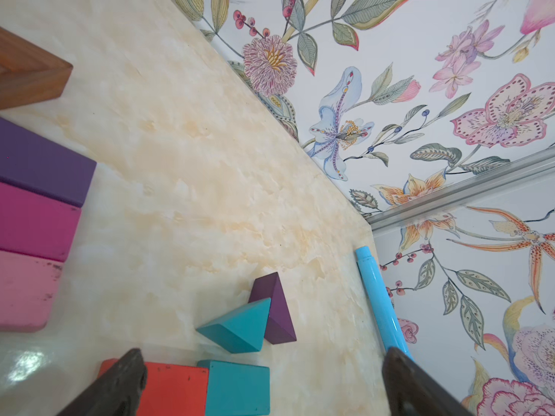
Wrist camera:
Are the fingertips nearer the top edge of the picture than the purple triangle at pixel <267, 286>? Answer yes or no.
No

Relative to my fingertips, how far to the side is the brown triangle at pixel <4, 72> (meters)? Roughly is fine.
0.12 left

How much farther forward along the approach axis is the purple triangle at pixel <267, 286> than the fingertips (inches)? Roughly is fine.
5

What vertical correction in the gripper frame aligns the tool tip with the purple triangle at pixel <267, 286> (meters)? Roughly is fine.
0.06 down

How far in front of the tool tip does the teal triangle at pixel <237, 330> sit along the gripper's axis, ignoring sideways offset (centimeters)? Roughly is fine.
6

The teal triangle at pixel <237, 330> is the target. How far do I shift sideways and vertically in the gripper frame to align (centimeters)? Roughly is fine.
2 left and 5 down

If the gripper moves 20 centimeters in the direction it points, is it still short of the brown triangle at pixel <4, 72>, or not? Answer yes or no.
No

